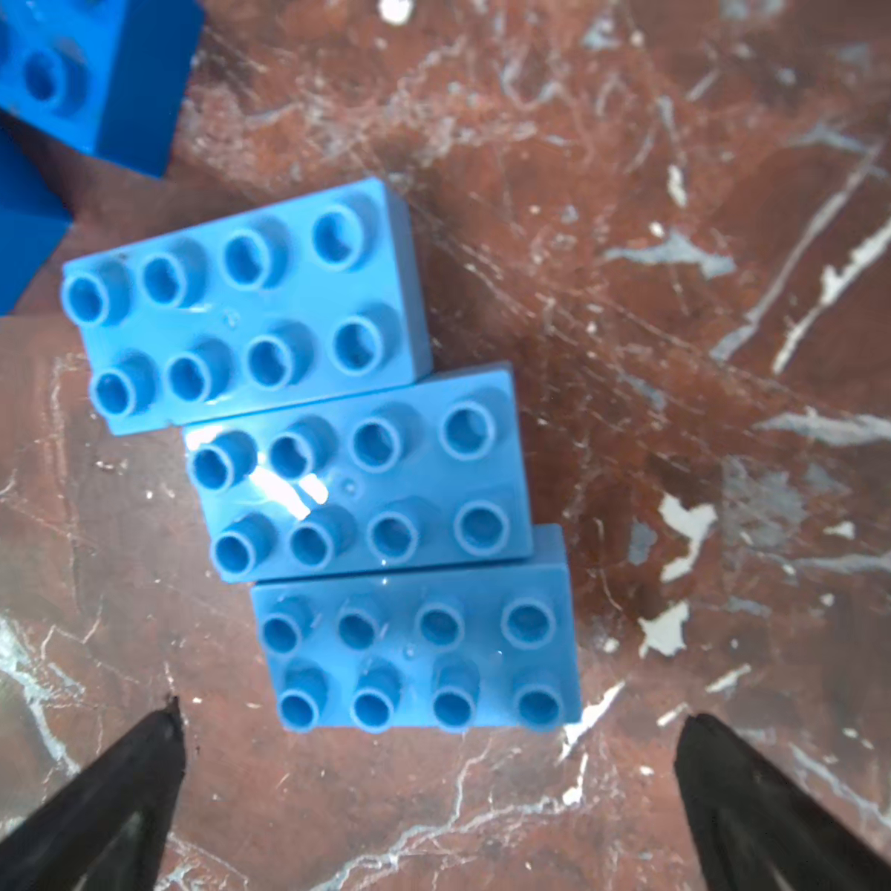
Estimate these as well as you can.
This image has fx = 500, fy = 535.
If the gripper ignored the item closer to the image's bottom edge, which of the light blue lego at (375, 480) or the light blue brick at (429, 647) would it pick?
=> The light blue lego
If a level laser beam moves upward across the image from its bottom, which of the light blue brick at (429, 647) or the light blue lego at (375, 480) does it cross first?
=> The light blue brick
